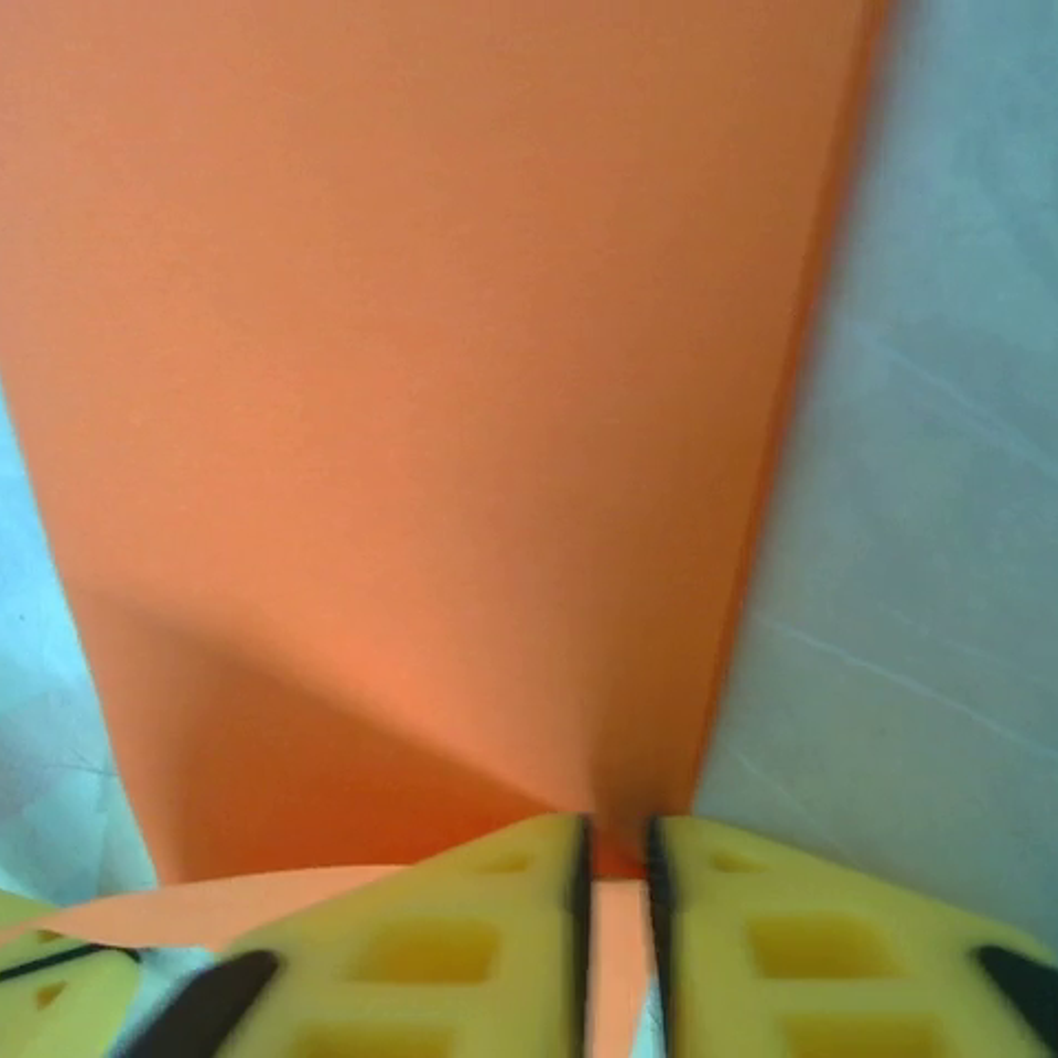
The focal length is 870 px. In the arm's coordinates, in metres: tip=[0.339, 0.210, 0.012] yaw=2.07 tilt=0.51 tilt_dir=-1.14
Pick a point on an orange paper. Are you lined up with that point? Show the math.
Orange paper: at (391, 309)
Spot straight below the gripper: (629, 849)
Offset right in the image ≈ -0.023 m
Offset up in the image ≈ 0.056 m
Image right, in the arm's axes = (cos(yaw), sin(yaw)) = (cos(2.07), sin(2.07)) = (-0.479, 0.878)
Image up, in the arm's axes = (-sin(yaw), cos(yaw)) = (-0.878, -0.479)
Move = offset right · image right + offset up · image up = -0.023 · (-0.479, 0.878) + 0.056 · (-0.878, -0.479) = (-0.038, -0.047) m
Goal = tip + move = (0.339, 0.210) + (-0.038, -0.047) = (0.301, 0.163) m
Length of the move = √((-0.038)² + (-0.047)²) = 0.060 m
Lined up (within 0.02 m)? 0.060 ≥ 0.02, so no
